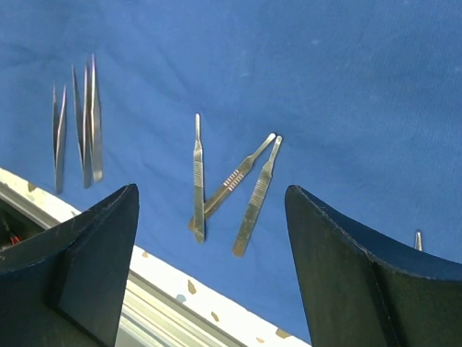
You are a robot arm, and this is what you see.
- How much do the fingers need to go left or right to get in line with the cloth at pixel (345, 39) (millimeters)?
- Right 82 millimeters.
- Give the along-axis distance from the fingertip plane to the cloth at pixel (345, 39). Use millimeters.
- 112 millimeters.
